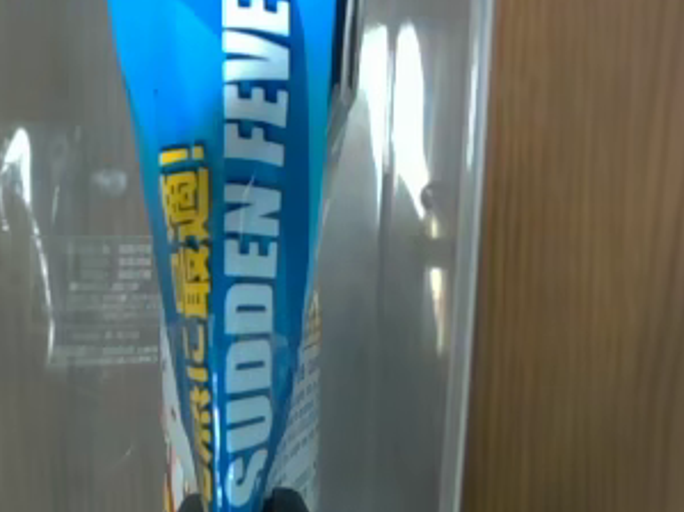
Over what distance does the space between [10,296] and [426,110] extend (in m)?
0.16

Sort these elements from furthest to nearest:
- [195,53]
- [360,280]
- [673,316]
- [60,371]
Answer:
[673,316] → [360,280] → [60,371] → [195,53]

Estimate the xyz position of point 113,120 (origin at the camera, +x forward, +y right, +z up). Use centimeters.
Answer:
(22.9, -7.3, 4.3)

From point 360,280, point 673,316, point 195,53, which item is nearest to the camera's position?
point 195,53

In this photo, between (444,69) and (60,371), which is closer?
(60,371)

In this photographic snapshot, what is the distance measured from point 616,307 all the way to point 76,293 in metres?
0.23

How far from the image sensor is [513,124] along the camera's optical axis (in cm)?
30.8

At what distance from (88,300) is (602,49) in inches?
9.27

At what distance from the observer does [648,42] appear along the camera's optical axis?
0.34 meters

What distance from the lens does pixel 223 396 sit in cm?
7.5

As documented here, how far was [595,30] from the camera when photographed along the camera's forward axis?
0.33 m

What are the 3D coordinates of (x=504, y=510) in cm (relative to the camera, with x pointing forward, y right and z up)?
(32.2, 6.8, -10.8)

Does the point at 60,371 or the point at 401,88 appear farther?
the point at 401,88

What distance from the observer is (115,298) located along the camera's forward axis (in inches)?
9.18

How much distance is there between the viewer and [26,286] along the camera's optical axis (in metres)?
0.22

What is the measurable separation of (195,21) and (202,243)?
2.5cm

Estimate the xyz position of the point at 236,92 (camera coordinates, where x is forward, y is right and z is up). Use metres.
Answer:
(0.081, -0.012, 0.018)

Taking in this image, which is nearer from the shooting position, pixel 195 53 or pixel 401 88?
pixel 195 53

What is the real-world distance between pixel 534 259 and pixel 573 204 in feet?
0.10

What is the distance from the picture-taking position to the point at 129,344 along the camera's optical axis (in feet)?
0.78

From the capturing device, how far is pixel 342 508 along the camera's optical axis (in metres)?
0.28

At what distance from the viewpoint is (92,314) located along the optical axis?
23.0 cm

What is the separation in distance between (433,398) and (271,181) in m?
0.23
